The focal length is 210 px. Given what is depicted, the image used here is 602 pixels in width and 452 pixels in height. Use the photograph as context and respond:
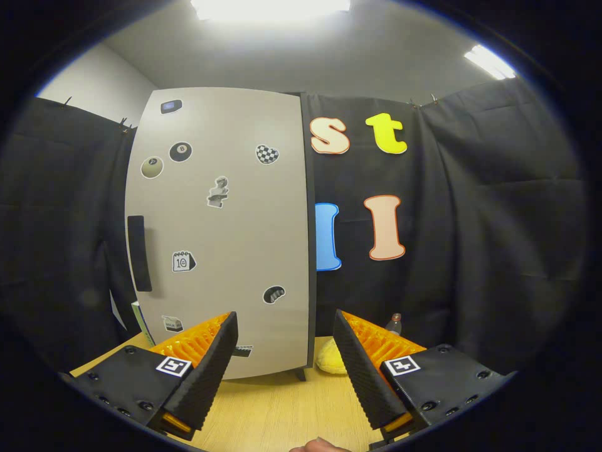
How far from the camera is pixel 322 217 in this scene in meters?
1.041

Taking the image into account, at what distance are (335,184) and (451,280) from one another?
37.32 inches

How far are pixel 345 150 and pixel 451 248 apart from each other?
0.882 metres

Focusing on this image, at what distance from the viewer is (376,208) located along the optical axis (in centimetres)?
105.1

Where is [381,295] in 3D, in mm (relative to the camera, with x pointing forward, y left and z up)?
(1044, -464, -449)

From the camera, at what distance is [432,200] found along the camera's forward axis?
99.5cm

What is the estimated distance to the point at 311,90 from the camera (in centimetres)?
108.4

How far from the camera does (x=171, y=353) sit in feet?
0.230

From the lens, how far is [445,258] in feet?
3.158

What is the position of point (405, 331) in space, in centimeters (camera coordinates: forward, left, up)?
(101.6, -67.6, -75.4)

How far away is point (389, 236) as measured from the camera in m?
1.044

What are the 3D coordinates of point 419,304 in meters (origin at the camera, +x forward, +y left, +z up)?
(1.003, -0.720, -0.529)

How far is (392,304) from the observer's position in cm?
104.0

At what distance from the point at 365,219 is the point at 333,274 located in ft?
1.220

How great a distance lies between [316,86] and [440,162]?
969 mm

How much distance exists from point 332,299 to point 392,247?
0.464 metres

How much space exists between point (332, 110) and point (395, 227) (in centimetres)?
88.7

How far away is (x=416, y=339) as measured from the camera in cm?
99.3
